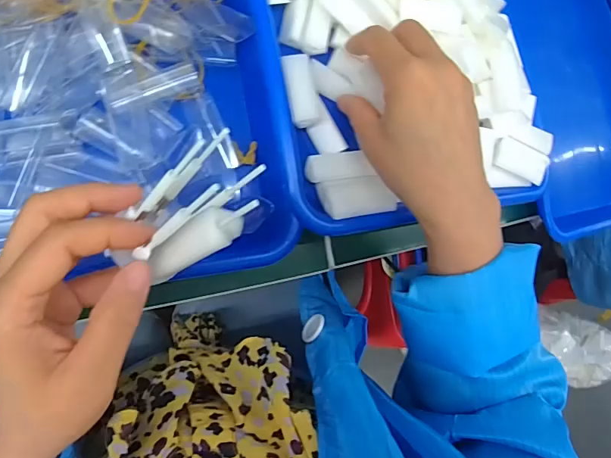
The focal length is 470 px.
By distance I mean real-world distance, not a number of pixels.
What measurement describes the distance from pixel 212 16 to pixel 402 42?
121 millimetres

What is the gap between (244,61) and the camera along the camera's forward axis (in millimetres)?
292

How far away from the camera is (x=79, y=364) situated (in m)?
0.16

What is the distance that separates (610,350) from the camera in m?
0.84

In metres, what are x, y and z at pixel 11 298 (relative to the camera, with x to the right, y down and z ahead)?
(-0.110, 0.027, 0.149)

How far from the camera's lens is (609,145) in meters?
0.47

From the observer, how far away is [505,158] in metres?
0.35

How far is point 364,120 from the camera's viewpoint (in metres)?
0.28

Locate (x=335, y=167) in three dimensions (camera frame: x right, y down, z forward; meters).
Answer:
(0.020, -0.039, 0.300)

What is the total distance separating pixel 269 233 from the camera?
0.938ft

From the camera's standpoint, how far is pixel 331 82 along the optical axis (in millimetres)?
311

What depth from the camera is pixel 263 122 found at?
0.29 m

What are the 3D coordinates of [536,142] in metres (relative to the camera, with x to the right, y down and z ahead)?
(0.197, -0.071, 0.352)
